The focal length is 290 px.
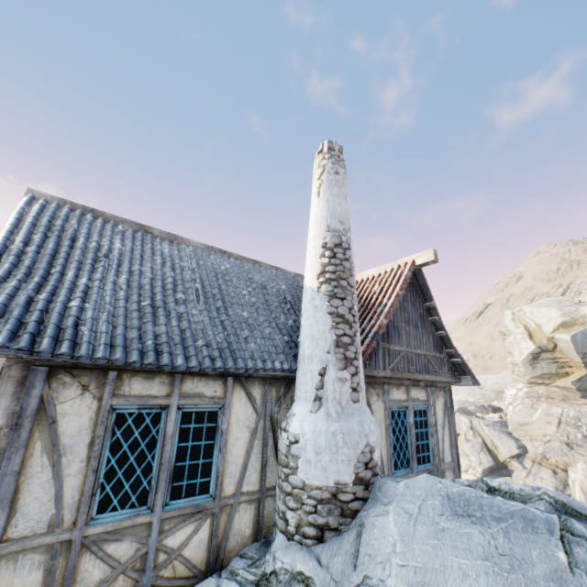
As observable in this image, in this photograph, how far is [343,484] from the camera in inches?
162

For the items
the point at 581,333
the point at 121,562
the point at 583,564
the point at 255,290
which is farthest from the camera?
the point at 581,333

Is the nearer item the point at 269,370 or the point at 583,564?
the point at 583,564

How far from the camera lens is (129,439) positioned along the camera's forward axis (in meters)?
3.92

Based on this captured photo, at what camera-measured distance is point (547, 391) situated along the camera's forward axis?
28250 mm

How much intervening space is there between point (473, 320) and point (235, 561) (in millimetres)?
83397

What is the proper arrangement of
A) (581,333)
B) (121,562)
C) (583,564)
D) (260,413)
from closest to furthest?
1. (583,564)
2. (121,562)
3. (260,413)
4. (581,333)

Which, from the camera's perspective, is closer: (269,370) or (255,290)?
(269,370)

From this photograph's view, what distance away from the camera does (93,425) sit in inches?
147

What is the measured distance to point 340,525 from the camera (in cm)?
398

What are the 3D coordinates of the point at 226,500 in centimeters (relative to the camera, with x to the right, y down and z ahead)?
(-103, 315, 448)

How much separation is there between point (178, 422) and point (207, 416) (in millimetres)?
448

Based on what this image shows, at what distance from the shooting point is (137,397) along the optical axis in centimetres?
405

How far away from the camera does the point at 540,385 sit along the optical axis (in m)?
29.1

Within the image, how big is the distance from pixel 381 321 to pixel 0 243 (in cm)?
642

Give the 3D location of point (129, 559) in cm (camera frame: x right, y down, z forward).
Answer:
(-203, 331, 364)

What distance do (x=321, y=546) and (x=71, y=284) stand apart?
498cm

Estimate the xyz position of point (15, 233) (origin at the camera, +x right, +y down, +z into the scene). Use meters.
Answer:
(-4.29, -0.93, 4.52)

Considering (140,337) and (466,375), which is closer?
(140,337)

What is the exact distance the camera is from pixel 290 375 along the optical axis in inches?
211

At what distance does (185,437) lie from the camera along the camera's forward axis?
171 inches

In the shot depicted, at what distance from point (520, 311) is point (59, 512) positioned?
41391 millimetres

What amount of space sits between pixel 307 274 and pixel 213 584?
4728mm
